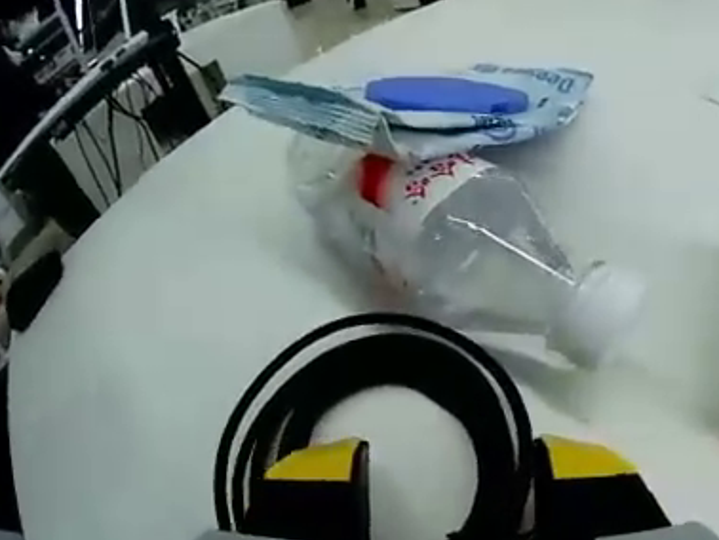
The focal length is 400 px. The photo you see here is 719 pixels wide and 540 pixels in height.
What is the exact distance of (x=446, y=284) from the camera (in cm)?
12.5

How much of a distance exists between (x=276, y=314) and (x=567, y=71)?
23.8 cm

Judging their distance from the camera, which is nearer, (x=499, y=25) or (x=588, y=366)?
(x=588, y=366)

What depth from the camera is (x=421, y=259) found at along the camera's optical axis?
0.125 metres

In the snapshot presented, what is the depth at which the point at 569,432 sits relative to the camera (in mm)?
104

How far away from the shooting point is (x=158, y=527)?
12.8 cm

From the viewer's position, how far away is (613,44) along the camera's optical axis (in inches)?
10.81

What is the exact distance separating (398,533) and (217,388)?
100 mm

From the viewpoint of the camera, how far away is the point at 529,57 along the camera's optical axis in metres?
0.289

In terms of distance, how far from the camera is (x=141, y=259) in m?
0.270

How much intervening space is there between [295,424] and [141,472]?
0.289 ft

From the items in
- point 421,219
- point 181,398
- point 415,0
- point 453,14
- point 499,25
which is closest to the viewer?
point 421,219

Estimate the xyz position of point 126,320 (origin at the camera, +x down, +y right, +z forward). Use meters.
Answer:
(0.031, -0.153, 0.228)

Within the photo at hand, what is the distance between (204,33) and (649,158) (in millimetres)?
1877

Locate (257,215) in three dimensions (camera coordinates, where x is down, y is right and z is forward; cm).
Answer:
(-3.3, -6.4, 24.5)

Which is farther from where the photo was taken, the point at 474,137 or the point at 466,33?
the point at 466,33

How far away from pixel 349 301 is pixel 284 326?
0.032 metres

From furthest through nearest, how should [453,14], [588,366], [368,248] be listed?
[453,14], [368,248], [588,366]

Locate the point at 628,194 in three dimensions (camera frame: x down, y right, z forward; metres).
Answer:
(-0.037, 0.124, 0.156)

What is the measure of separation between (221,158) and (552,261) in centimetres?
30.5

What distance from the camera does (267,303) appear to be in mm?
189

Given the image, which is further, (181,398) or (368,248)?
(181,398)

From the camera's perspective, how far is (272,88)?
14.2 cm
